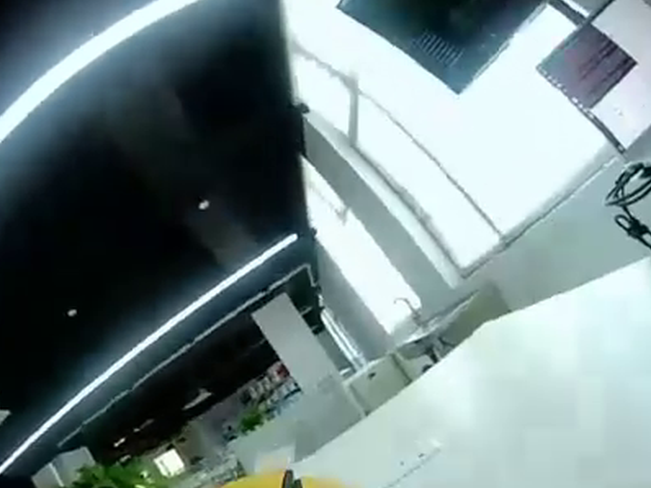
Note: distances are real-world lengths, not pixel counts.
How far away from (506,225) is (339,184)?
1609 millimetres

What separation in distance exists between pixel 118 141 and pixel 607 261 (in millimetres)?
2670

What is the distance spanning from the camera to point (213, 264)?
11.994 feet

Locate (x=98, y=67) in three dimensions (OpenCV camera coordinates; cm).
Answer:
(-124.5, -108.8, 149.5)

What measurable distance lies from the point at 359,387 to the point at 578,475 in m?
2.968

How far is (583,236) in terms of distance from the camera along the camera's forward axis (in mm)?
1057

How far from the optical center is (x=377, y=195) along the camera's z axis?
236.4 centimetres

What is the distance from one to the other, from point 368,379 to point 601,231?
7.691 feet

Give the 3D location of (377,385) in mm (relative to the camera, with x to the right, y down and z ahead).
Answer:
(456, 1203, 2791)

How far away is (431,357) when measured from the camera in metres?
2.344

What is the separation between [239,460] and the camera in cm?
97.8

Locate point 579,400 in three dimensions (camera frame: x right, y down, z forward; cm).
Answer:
(25.0, 13.5, 24.4)

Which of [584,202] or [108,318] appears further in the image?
[108,318]

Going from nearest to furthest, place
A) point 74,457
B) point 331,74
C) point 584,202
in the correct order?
point 584,202
point 331,74
point 74,457

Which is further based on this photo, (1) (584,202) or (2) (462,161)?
(2) (462,161)

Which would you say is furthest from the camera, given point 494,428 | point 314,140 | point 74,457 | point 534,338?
point 74,457

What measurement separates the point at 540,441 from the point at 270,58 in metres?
2.620

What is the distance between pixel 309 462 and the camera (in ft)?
2.658

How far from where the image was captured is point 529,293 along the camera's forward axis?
4.906ft

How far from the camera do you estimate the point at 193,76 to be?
78.71 inches

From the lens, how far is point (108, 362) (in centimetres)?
344.3

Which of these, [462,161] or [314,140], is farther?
[314,140]

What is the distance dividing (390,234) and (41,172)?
245.3cm
